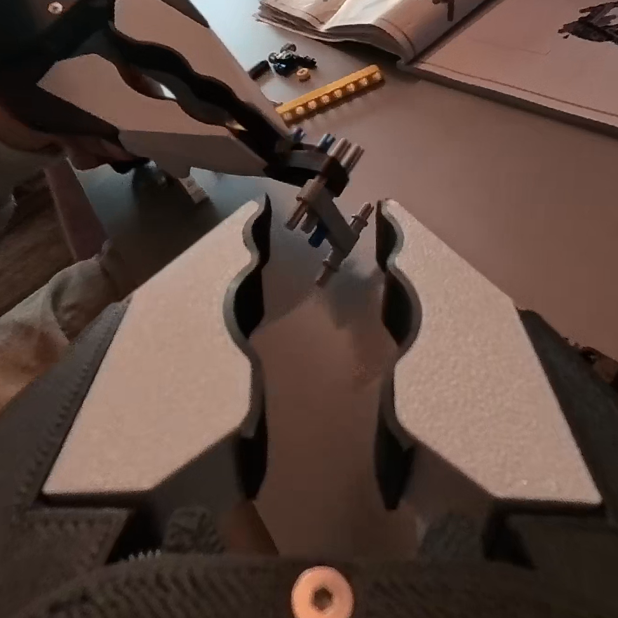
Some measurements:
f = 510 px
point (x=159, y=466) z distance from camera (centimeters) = 7.0
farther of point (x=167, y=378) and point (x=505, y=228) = point (x=505, y=228)
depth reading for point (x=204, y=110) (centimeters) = 22.9
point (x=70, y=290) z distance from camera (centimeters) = 34.2
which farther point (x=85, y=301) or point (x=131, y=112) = point (x=85, y=301)
